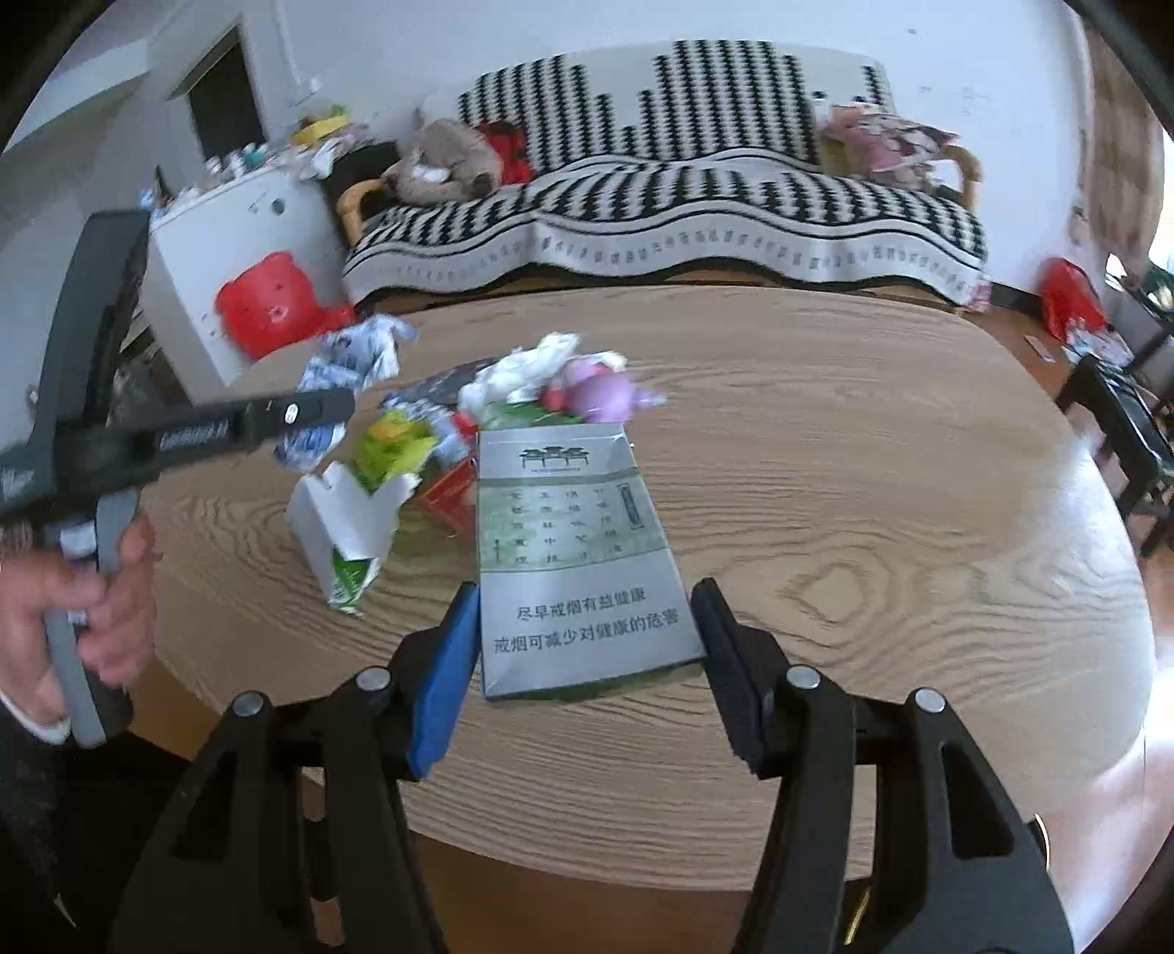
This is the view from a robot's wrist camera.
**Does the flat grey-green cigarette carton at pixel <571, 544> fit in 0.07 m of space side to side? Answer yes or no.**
yes

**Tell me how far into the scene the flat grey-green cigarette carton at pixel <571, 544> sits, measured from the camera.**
12.2 cm

